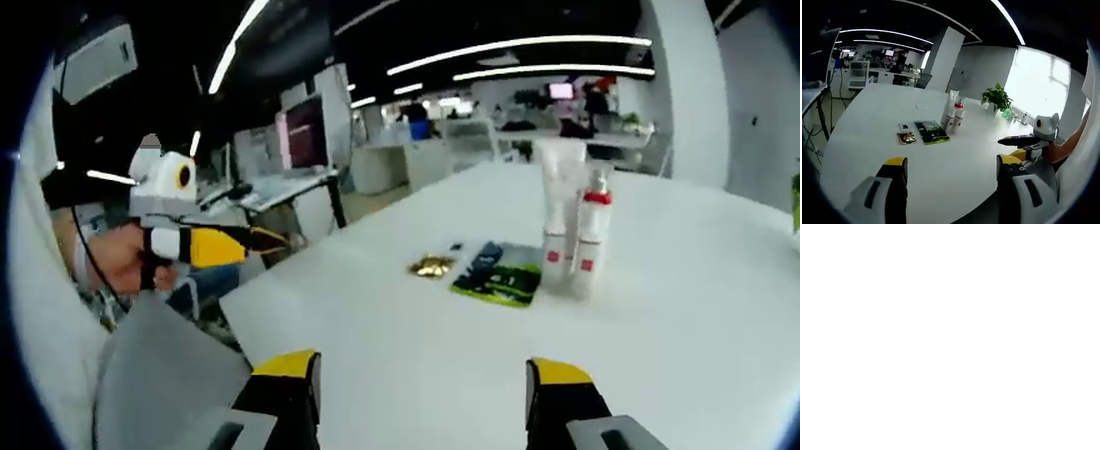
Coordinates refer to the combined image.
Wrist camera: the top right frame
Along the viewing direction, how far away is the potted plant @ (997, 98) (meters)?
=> Around 1.05 meters.
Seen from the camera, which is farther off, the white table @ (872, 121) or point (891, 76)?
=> Point (891, 76).
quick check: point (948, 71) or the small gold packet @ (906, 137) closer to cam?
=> The small gold packet @ (906, 137).
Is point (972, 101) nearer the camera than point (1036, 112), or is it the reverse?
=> Point (972, 101).
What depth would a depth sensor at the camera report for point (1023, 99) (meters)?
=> Around 1.95 meters.
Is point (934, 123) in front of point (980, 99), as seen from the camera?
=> Yes.
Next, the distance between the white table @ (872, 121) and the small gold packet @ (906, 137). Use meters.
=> Around 0.18 meters.
